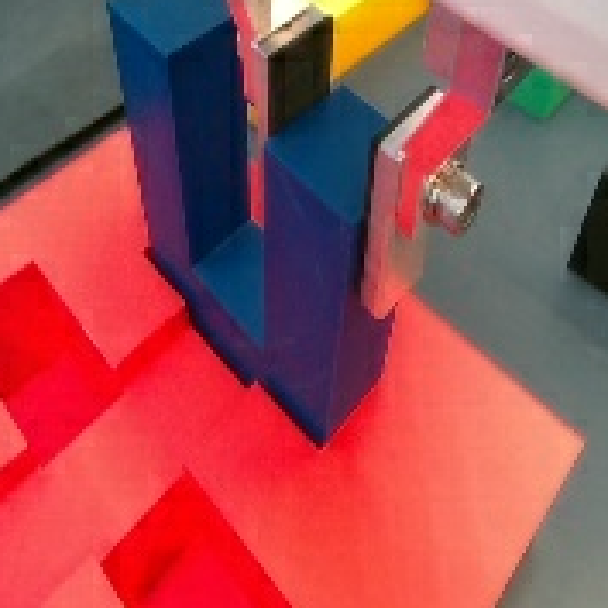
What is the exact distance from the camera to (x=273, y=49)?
0.13m

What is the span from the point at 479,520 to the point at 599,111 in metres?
0.30

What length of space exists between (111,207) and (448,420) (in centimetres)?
16.0

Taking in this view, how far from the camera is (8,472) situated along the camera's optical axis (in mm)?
178

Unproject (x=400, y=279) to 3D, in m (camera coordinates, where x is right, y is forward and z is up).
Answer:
(0.024, 0.136, 0.004)

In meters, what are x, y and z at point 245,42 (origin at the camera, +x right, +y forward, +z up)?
(-0.015, 0.137, 0.049)

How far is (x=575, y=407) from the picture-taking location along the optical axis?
24.8cm

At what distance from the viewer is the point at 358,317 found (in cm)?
15.5

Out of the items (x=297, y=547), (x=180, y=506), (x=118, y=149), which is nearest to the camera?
(x=297, y=547)

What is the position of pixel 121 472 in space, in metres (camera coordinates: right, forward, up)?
(-0.063, 0.185, -0.044)

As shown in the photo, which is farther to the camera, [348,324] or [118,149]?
[118,149]

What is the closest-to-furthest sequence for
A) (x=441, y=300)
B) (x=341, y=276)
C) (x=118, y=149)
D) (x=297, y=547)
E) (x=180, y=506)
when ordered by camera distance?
(x=341, y=276) → (x=297, y=547) → (x=180, y=506) → (x=118, y=149) → (x=441, y=300)

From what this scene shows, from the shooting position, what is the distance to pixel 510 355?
0.870 feet

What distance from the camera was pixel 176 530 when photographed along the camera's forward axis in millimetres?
197

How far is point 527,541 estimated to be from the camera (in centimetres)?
16.1

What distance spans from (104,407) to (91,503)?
0.201ft

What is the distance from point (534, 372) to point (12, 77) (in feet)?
1.08

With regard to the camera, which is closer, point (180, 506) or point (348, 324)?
point (348, 324)

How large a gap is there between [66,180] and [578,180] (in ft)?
0.96

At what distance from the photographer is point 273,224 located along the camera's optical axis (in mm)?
152

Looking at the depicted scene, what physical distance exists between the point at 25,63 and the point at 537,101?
13.08 inches

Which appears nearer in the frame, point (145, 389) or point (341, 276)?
point (341, 276)

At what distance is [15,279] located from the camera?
22.3 cm
